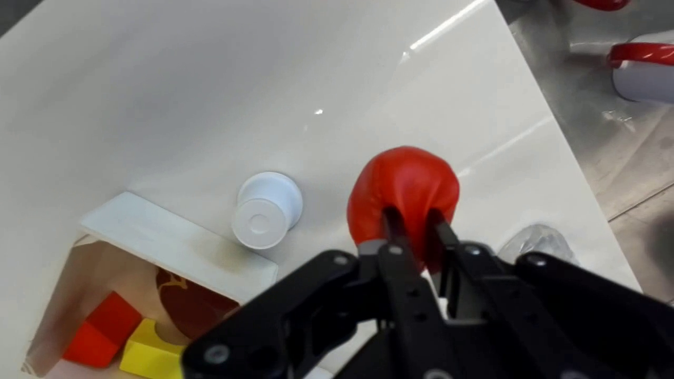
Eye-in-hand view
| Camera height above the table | 0.286 meters |
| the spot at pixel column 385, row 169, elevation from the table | 0.126 meters |
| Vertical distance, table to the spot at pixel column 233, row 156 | 0.000 meters |
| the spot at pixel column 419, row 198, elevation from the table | 0.134 meters |
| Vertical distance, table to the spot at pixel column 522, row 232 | 0.000 meters |
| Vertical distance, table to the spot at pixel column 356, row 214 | 0.121 meters |
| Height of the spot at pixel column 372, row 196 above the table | 0.128 meters |
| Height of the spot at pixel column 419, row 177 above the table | 0.129 meters |
